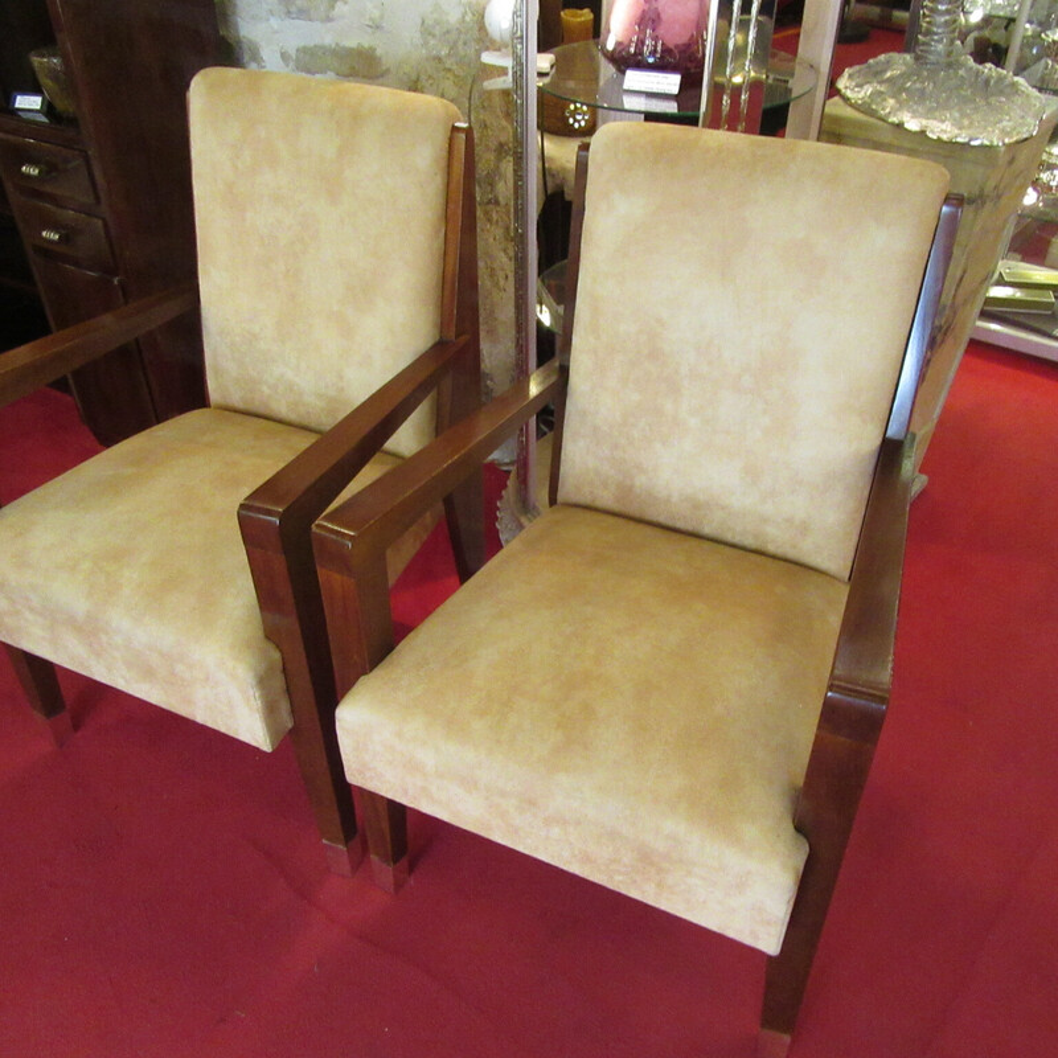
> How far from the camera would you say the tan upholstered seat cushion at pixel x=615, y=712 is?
1.52 m from the camera.
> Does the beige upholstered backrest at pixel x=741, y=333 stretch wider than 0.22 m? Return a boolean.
True
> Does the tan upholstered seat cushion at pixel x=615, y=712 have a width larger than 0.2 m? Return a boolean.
True
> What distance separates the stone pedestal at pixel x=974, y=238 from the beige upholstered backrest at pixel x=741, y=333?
The distance is about 0.66 m.
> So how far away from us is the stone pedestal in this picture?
2.16 m.
